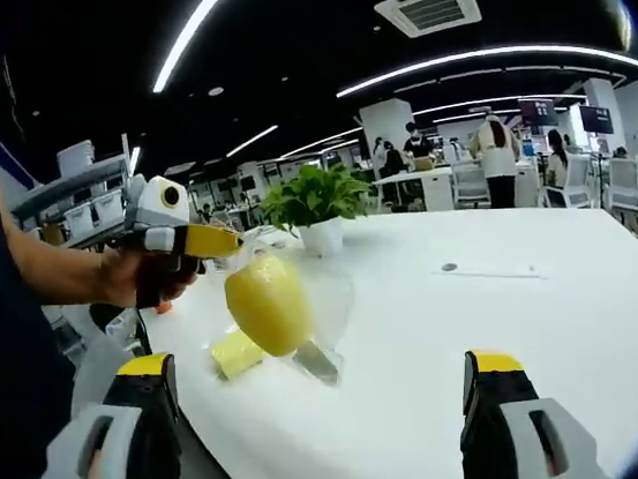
Which sits closer to the camera, the surface at 451,225 or the white table at 504,323, in this frame?
Answer:
The white table at 504,323 is closer.
Please tell me the depth of the surface at 500,97 as seen from the camera.
Answer:
Its depth is about 390.3 cm.
Relative to the camera, is the surface at 369,269 farther off than the surface at 444,304? Reply YES or NO.
Answer:
YES
